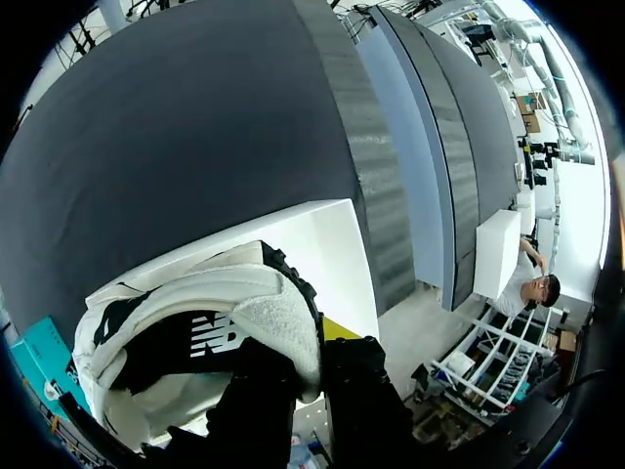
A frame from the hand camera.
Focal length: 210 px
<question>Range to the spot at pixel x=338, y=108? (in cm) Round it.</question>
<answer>37 centimetres</answer>
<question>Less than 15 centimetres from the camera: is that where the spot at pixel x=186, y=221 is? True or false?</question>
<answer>false</answer>
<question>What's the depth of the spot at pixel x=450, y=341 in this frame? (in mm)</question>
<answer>2238 millimetres</answer>
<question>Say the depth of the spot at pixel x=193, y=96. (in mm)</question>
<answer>263 millimetres</answer>
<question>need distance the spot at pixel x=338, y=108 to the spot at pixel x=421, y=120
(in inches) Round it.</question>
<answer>15 inches</answer>
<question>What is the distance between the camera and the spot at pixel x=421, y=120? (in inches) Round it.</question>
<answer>21 inches</answer>
